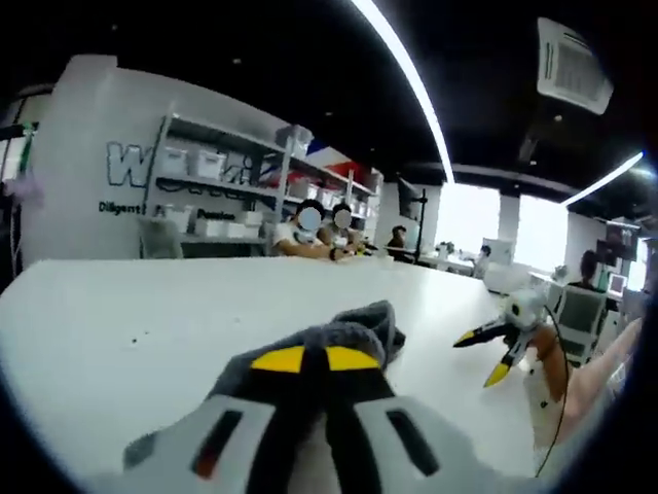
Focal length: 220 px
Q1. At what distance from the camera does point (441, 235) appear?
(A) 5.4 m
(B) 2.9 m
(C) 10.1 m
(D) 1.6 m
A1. (A)

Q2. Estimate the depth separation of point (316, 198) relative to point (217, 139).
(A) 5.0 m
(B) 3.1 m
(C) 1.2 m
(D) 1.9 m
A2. (C)

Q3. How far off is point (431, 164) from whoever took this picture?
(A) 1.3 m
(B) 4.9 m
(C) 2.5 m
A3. (B)

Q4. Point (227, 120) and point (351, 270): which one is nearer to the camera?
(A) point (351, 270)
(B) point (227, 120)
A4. (A)

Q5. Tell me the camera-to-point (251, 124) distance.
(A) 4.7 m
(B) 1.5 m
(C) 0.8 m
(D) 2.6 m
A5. (D)

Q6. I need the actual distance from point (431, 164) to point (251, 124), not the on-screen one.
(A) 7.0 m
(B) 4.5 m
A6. (B)

